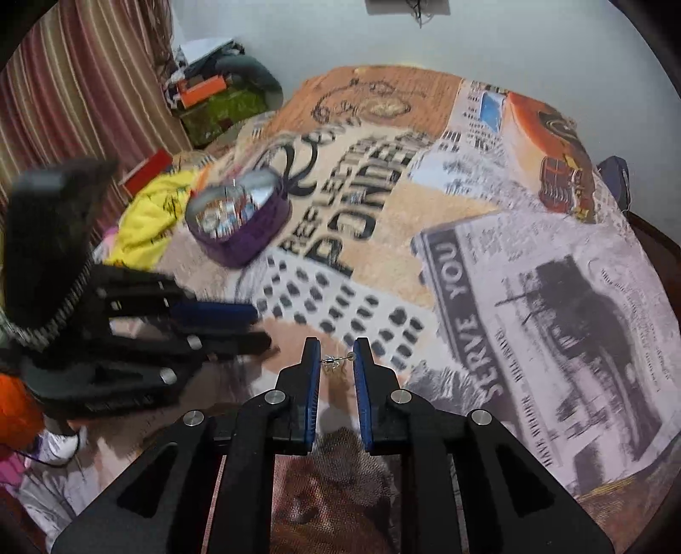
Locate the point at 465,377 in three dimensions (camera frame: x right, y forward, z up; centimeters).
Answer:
(8.2, 13.9, -5.8)

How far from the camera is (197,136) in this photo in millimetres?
1439

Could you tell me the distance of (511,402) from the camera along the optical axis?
4.30 inches

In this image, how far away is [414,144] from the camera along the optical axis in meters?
0.287

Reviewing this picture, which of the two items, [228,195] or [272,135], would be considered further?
[272,135]

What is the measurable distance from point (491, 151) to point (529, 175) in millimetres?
80

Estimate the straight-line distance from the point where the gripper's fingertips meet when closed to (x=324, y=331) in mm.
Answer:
45

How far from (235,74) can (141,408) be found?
1780 millimetres

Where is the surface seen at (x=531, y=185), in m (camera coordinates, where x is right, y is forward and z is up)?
(0.278, 0.268, 0.134)

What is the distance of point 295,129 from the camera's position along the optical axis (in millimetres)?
493

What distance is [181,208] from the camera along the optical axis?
48.3 cm

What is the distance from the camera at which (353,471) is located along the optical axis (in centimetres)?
11.8

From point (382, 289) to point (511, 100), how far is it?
64.0 cm

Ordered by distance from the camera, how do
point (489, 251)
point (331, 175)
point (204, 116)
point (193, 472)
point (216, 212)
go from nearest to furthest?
1. point (193, 472)
2. point (489, 251)
3. point (216, 212)
4. point (331, 175)
5. point (204, 116)

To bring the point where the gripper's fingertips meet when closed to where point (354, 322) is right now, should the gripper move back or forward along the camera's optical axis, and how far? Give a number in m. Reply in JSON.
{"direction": "forward", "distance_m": 0.045}

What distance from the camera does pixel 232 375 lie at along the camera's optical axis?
0.159 metres

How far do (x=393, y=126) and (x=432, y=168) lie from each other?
255 mm

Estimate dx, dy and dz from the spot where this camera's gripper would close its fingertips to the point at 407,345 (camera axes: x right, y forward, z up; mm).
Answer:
(47, 29, -4)

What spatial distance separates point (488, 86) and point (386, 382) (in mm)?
786

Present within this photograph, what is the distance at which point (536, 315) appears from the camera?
0.474 ft

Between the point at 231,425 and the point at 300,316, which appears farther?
the point at 300,316

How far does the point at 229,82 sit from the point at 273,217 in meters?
1.590

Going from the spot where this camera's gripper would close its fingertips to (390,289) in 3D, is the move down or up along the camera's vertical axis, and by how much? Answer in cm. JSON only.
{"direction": "up", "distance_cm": 3.1}

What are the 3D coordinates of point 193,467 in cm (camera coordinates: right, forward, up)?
(-3.6, 4.8, -4.8)

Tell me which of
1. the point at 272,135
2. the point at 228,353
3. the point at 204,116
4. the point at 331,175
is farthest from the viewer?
the point at 204,116

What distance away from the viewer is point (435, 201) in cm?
20.1

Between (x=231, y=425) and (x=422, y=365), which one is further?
(x=422, y=365)
